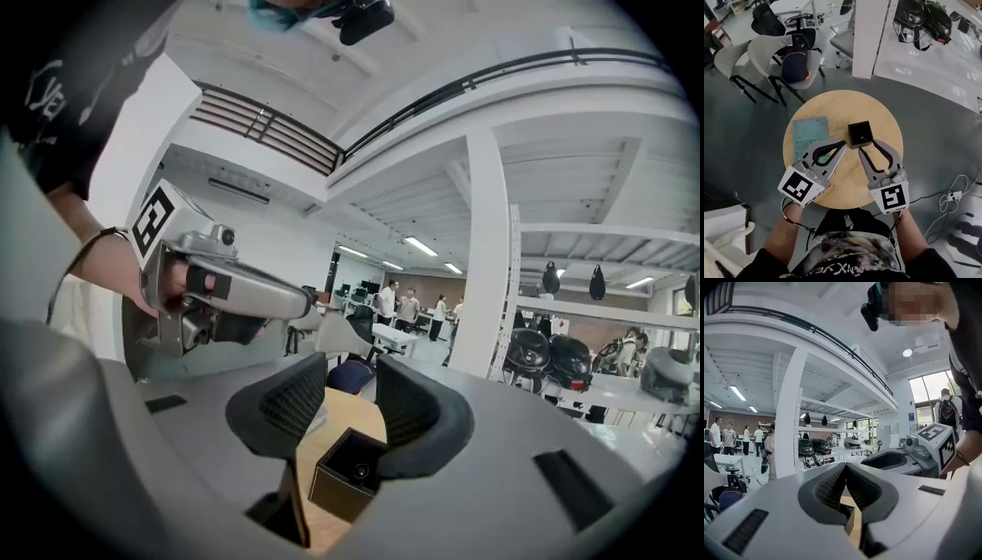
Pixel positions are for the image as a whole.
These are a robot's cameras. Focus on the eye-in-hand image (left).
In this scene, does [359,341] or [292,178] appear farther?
[292,178]

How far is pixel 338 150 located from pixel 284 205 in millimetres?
1759

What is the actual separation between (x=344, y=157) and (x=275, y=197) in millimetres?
1783

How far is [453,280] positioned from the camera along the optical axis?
4.817 m

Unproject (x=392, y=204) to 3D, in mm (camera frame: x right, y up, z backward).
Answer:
(764, 1347, -2859)

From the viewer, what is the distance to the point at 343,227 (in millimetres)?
4535

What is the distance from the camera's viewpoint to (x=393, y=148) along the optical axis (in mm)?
1579

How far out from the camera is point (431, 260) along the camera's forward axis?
487.5 cm

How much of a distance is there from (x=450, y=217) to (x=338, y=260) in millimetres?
3445

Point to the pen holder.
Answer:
(333,487)

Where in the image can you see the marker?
(361, 471)

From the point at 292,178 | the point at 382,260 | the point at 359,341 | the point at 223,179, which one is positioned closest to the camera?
the point at 359,341

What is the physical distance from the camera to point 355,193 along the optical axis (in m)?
2.346

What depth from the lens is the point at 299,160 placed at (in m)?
2.553

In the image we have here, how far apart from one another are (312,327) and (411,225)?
10.054 feet

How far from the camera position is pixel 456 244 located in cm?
374.6

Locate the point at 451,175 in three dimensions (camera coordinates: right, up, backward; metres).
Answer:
(1.130, 1.129, -1.499)

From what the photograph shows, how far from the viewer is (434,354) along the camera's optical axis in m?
3.748

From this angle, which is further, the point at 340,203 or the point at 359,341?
the point at 340,203
